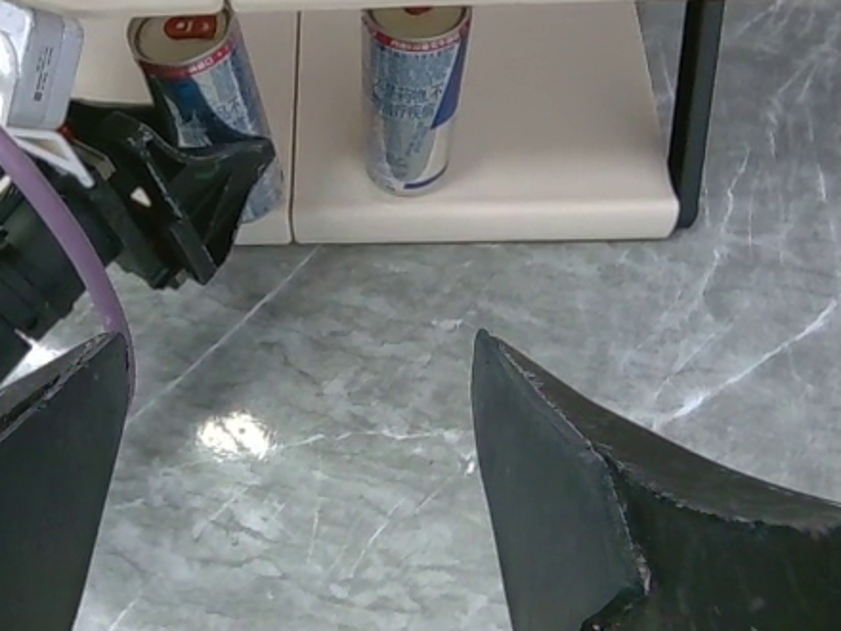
To centre the bottom tier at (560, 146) by trimming the frame, which side should I trim, right or left?
[A] left [B] right
-> A
Suppose a robot must pull the bottom tier, not push it, so it lines up with the image centre. Which side of the bottom tier should the gripper hold, left or right?
[A] right [B] left
-> B
